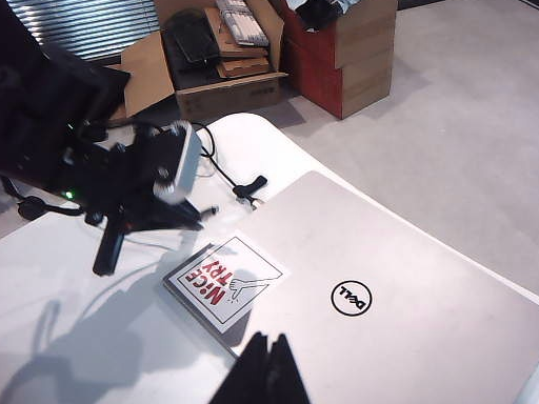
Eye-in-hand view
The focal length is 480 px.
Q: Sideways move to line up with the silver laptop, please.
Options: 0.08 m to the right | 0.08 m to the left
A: 0.08 m to the right
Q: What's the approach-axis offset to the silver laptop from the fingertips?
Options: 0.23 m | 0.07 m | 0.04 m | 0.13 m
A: 0.23 m
